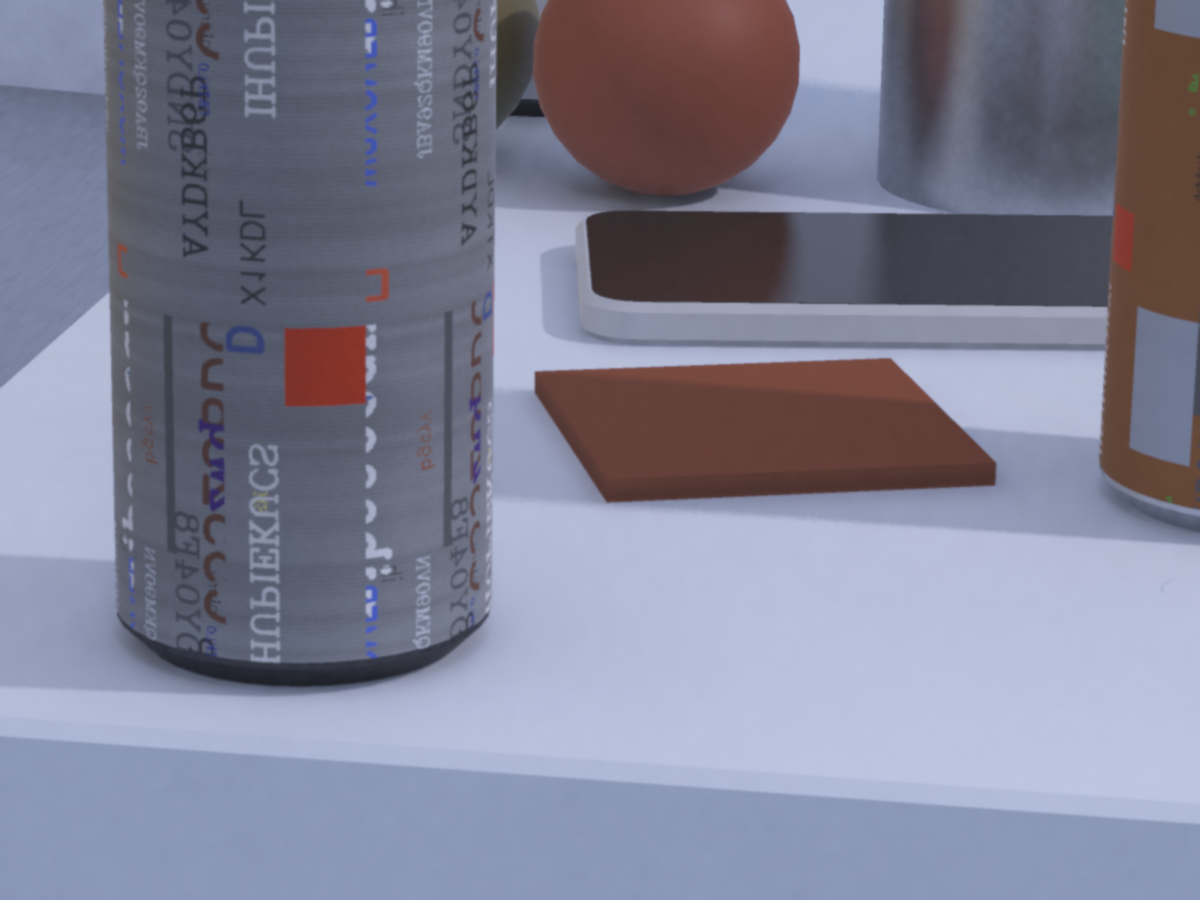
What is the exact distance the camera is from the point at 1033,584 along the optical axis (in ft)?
1.85

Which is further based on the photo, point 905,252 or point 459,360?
point 905,252

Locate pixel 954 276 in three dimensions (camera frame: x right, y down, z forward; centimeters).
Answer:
(6.7, -3.3, 71.1)

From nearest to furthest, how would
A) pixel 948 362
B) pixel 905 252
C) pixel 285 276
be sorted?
pixel 285 276 < pixel 948 362 < pixel 905 252

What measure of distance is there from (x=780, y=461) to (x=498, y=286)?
5.32 inches

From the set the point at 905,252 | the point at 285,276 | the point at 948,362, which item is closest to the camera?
the point at 285,276

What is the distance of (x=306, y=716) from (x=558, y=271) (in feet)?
0.81

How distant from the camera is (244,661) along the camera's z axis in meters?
0.51

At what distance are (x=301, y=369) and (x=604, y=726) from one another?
6.2cm

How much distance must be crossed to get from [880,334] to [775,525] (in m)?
0.11

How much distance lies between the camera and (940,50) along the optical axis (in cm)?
79.1

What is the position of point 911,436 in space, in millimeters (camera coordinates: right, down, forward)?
(51, -2, 624)

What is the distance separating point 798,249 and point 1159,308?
0.15 meters

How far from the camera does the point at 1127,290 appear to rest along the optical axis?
1.932 feet

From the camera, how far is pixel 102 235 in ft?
11.81

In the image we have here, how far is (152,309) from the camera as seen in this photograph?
506mm

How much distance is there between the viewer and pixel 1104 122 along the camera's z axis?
0.78m

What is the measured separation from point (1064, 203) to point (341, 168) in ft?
1.06

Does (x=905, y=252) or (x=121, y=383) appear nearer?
(x=121, y=383)

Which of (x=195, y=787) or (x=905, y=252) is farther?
(x=905, y=252)

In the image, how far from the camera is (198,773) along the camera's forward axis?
1.643ft

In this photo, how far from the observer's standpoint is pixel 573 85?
0.78 meters

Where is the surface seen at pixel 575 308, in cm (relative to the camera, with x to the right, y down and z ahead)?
(-0.5, -2.7, 71.6)
